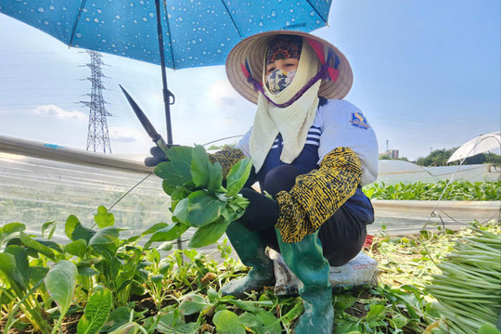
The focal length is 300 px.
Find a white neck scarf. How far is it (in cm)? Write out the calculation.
Pixel: (287, 115)
Edge pixels: (258, 171), (314, 53)
Span in pixels = √((314 - 258)² + (171 - 53)²) = 131 px
Actual span ≈ 39.8 cm
Distance = focal length · actual span / span in pixels = 300 · 39.8 / 131 = 91.1 cm
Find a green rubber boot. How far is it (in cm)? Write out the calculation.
Pixel: (249, 259)
Edge pixels: (240, 224), (251, 290)
Span in pixels = √((251 - 240)² + (290 - 224)²) = 67 px
Actual span ≈ 21.7 cm
Distance = focal length · actual span / span in pixels = 300 · 21.7 / 67 = 97.2 cm
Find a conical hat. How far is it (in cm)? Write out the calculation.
Pixel: (257, 58)
Edge pixels: (226, 59), (352, 73)
Span in pixels = √((352 - 226)² + (73 - 59)²) = 127 px
Actual span ≈ 45.2 cm
Distance = focal length · actual span / span in pixels = 300 · 45.2 / 127 = 106.8 cm
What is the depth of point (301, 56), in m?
0.939
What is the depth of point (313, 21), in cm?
117.4
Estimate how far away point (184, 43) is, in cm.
133.2
